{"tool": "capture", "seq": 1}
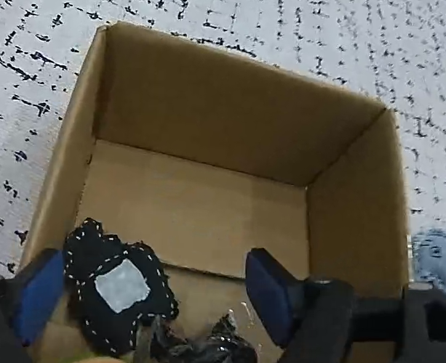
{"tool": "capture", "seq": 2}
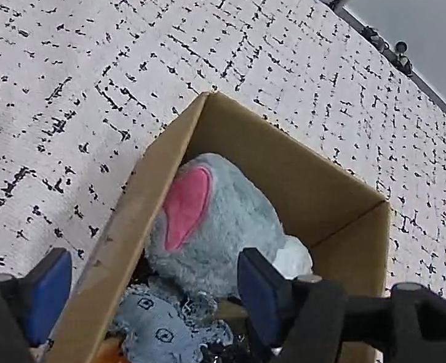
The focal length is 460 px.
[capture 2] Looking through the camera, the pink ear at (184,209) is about twenty-six centimetres away.
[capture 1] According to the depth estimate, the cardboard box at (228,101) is twenty-three centimetres from the camera.
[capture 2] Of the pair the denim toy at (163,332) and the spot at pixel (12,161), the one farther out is the spot at pixel (12,161).
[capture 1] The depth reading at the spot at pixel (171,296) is twenty-three centimetres.
